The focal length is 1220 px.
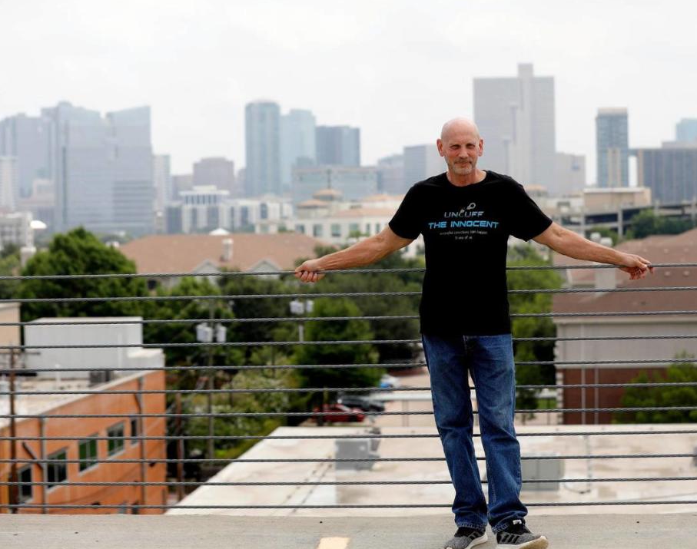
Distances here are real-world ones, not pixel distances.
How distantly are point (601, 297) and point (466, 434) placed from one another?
4177 cm

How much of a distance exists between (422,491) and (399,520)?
86.4 feet

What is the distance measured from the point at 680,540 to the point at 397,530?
3.59 feet

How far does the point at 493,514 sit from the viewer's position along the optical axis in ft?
14.6

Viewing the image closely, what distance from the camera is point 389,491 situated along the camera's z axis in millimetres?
30492

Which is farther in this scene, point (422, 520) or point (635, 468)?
point (635, 468)

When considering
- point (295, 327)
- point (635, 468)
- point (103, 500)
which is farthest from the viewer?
point (295, 327)

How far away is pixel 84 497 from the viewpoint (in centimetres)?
2632

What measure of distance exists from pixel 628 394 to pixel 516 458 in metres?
35.1

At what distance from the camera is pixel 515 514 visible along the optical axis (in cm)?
443

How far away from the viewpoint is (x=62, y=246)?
2292 inches

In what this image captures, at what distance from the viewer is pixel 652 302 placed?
41.6m

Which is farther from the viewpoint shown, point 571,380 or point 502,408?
point 571,380

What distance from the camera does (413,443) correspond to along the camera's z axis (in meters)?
36.5

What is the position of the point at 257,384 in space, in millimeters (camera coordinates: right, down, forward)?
(-3340, 4048, 44897)

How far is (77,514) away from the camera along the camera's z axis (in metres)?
5.29

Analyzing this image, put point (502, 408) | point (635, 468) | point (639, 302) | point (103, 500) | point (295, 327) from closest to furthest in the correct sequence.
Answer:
point (502, 408), point (103, 500), point (635, 468), point (639, 302), point (295, 327)

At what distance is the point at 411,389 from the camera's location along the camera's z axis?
17.1ft

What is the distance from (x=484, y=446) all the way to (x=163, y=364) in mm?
36682

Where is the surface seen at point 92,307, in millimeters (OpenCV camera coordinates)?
(-11079, 1431, 52824)

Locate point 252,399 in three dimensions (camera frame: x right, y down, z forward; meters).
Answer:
(-3.53, 4.60, 44.80)

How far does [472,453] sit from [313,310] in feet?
169

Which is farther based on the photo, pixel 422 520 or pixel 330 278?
pixel 330 278
